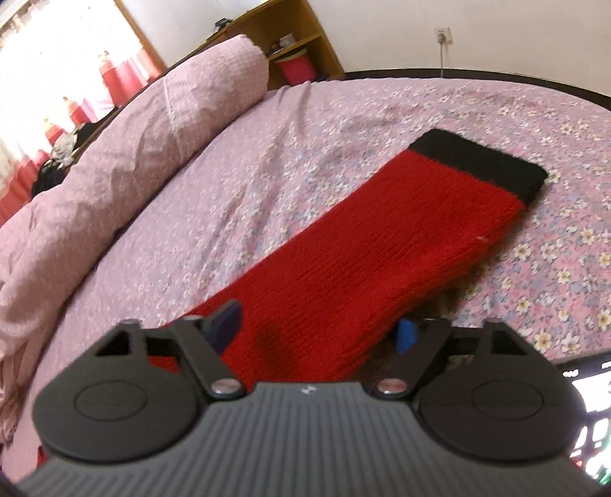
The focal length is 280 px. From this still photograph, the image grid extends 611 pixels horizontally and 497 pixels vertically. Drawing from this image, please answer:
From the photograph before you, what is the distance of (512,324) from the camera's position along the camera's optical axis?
11.2 cm

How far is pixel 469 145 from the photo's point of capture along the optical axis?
182 millimetres

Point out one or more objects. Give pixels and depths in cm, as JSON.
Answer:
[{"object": "black-cuffed sleeve", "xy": [382, 260], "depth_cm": 14.0}, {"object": "floral pink bed", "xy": [344, 126], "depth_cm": 28.3}]

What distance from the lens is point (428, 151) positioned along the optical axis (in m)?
0.197

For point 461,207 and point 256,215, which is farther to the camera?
point 256,215

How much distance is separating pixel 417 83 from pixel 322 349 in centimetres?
33.0

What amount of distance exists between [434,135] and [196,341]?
21.8cm

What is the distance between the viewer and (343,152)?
0.260 meters

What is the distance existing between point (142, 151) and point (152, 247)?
237mm

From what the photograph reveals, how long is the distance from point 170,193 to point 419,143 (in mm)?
429

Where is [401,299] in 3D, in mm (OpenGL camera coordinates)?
(38, -26, -113)

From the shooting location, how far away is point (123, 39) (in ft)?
5.137

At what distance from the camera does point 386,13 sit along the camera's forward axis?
108.8cm

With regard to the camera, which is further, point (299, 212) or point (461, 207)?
point (299, 212)

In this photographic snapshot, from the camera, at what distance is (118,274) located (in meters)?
0.379

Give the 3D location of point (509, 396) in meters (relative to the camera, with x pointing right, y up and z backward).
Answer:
(0.045, -0.036, -0.044)

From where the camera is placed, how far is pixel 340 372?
111 mm

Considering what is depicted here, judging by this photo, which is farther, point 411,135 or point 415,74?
point 415,74
